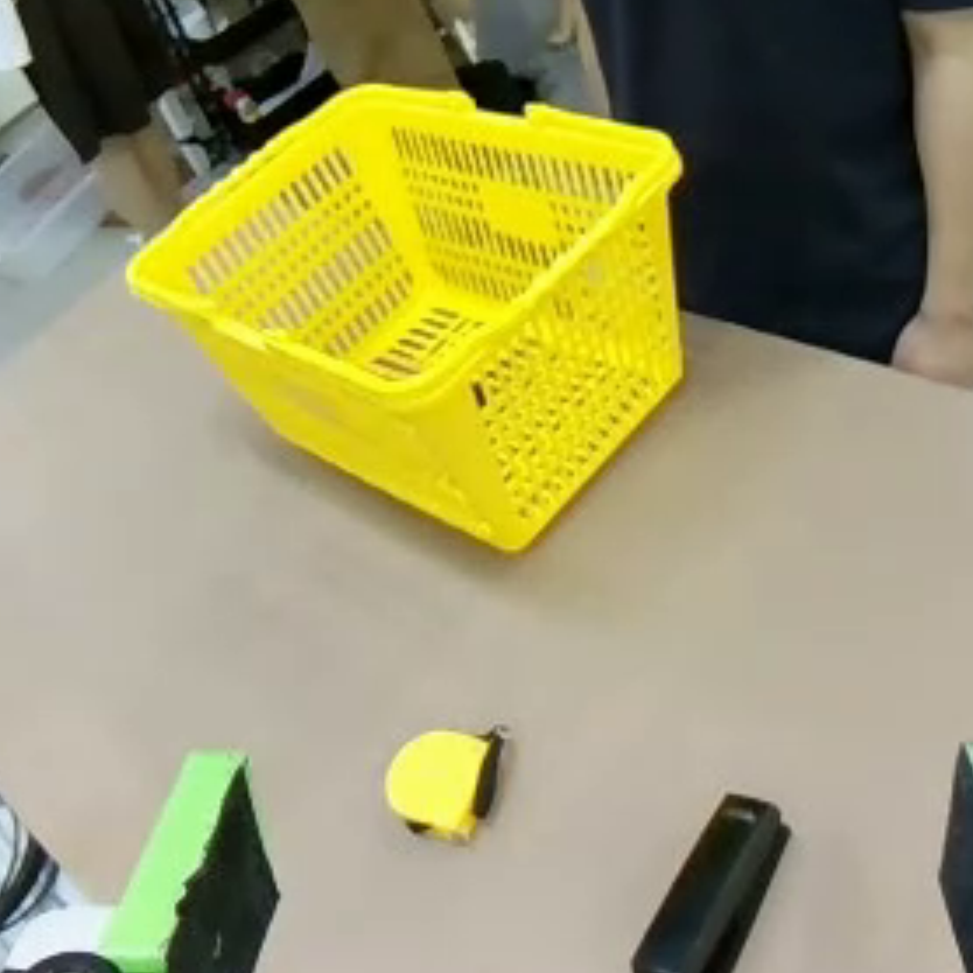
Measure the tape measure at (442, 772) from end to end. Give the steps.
True size ≈ 6.2 cm
Opposite edges: (433, 834), (450, 730)
Apparent size = sqrt((450 - 433)^2 + (834 - 730)^2) = 105 px
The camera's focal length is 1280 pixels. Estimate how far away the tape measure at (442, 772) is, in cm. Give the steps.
Distance = focal length * true size / apparent size = 1280 * 6.2 / 105 = 75.6 cm
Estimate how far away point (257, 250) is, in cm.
96.6
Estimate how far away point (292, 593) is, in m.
0.953
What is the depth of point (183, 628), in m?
0.979
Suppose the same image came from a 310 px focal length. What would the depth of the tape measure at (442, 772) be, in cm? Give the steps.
Distance = focal length * true size / apparent size = 310 * 6.2 / 105 = 18.3 cm
